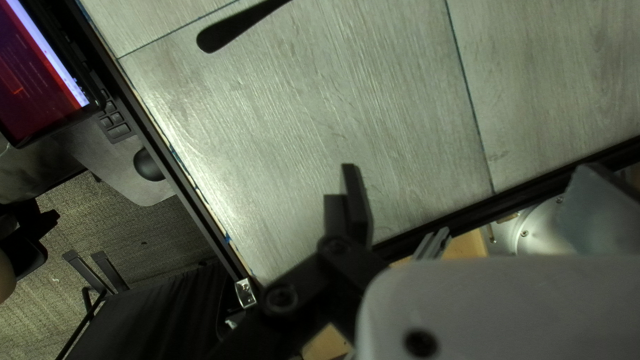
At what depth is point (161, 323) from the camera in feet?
3.696

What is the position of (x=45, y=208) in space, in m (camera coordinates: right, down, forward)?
(-1.038, 0.116, 1.373)

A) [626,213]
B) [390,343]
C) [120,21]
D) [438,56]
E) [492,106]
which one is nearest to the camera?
[390,343]

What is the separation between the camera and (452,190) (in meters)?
0.428

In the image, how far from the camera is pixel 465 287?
0.076 metres

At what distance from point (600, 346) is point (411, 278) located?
0.035 m

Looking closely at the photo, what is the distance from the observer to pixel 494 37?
36.2 centimetres

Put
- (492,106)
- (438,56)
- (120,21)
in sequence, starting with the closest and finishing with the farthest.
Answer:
(120,21), (438,56), (492,106)

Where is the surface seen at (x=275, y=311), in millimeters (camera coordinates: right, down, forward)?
(-11, 35, 94)

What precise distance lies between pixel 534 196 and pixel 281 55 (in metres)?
0.335

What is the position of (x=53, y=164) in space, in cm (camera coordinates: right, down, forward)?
(-48.4, -2.4, 65.9)

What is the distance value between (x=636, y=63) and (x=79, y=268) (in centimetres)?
180.0

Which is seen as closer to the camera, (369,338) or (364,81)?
(369,338)

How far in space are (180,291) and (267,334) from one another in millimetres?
1335

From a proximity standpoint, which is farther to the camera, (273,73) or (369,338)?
(273,73)

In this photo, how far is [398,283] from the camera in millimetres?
79

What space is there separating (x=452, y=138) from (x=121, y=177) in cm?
55.5

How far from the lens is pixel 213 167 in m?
0.390

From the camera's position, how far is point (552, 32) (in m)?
0.365

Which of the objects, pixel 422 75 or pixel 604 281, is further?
pixel 422 75

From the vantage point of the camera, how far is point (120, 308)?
134.0cm

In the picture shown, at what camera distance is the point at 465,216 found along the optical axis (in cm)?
43.3

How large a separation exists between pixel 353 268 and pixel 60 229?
66.07 inches
